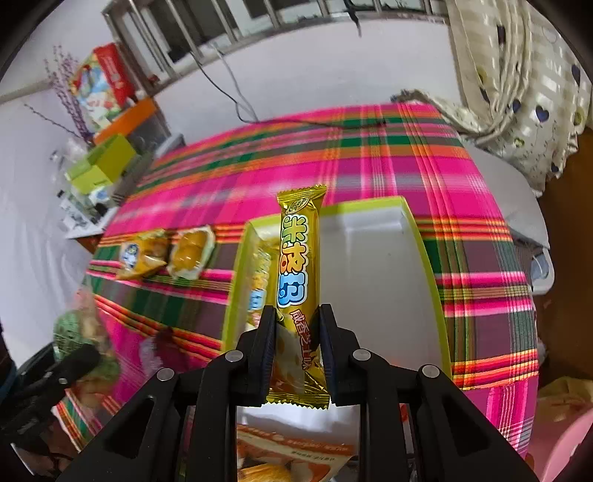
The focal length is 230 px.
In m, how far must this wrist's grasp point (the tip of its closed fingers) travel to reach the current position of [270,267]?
0.072

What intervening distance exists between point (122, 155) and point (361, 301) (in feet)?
2.510

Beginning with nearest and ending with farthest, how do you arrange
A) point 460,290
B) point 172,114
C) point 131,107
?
point 460,290 → point 131,107 → point 172,114

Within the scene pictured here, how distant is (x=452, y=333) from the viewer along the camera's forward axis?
0.455 ft

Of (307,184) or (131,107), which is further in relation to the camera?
(131,107)

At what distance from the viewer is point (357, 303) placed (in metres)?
0.177

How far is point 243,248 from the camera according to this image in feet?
0.672

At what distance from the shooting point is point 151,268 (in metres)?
0.246

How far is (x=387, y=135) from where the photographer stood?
1.006 ft

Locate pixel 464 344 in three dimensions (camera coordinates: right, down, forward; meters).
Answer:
(0.131, 0.071, 0.130)

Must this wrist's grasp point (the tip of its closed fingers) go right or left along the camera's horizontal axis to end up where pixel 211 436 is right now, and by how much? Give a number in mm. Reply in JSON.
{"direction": "left", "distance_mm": 23}

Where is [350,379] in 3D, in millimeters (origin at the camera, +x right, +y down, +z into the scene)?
(19, 44, 68)

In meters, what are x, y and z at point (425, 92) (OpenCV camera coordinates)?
(0.343, -0.421, 0.418)

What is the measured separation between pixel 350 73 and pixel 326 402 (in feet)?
2.295

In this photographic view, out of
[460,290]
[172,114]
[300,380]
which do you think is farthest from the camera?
[172,114]

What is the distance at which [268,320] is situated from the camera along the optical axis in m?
0.103

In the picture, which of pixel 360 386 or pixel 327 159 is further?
pixel 327 159

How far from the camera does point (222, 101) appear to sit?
0.619 m

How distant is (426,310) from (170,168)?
1.948 feet

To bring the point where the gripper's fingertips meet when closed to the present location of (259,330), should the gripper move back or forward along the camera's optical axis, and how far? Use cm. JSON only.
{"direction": "back", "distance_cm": 3.4}

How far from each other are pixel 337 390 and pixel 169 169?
601 millimetres

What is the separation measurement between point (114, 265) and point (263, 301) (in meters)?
0.356

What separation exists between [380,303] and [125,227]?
1.676 feet

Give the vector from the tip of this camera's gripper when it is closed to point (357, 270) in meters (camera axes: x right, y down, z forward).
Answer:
(0.052, -0.021, 0.064)

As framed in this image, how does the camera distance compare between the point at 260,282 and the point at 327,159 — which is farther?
the point at 327,159

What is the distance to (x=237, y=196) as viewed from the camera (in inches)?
12.39

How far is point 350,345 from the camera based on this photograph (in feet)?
0.276
